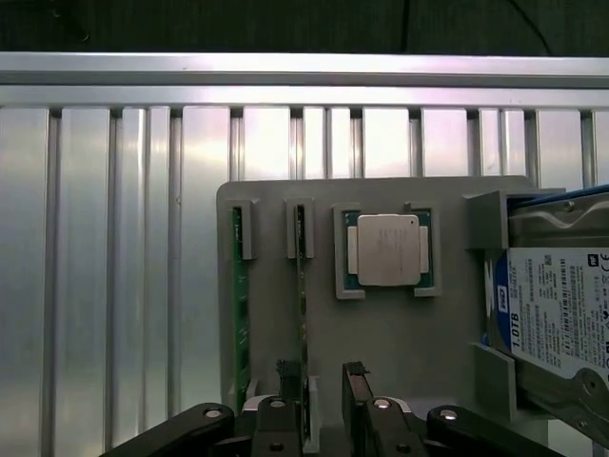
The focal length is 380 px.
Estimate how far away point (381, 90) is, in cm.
25.2
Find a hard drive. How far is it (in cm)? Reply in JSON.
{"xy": [546, 283], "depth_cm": 17.7}
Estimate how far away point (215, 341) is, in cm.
23.7
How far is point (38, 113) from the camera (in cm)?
24.3
